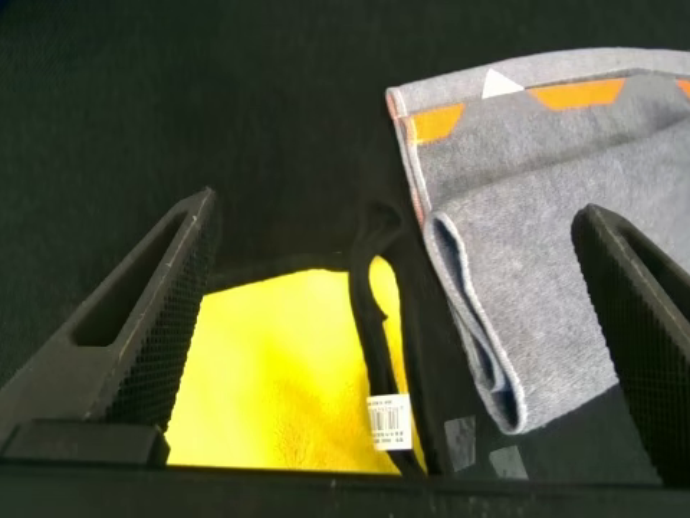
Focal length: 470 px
- How far into the scene is the point at (489, 239), counting from the camera in cm? Just the number.
= 27.9
- The point at (88, 406) and the point at (286, 177): which one is nearer to the camera?
= point at (88, 406)
- Tell me how far into the scene the point at (250, 464) sits, measured from the camera. [cm] Just the number.
= 20.3
